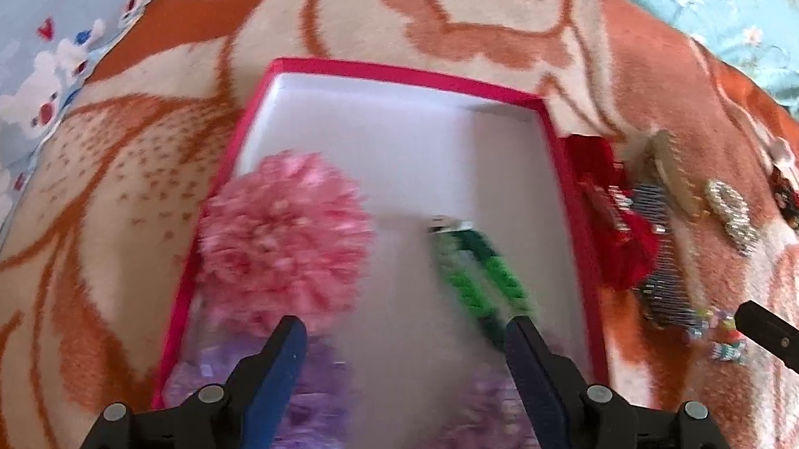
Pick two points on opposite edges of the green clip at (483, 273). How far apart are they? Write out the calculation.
Actual size ≈ 3.2 cm
Edge pixels: (456, 295), (503, 259)
Size in the image = √((503 - 456)² + (295 - 259)²) = 59 px
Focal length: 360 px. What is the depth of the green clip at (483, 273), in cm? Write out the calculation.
Distance from the camera = focal length · actual size / size in the image = 360 · 3.2 / 59 = 19.5 cm
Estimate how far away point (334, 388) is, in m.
0.14
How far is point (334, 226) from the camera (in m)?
0.16
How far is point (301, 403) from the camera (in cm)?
12.5
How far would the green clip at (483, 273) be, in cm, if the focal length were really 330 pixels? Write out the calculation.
Distance from the camera = focal length · actual size / size in the image = 330 · 3.2 / 59 = 17.9 cm
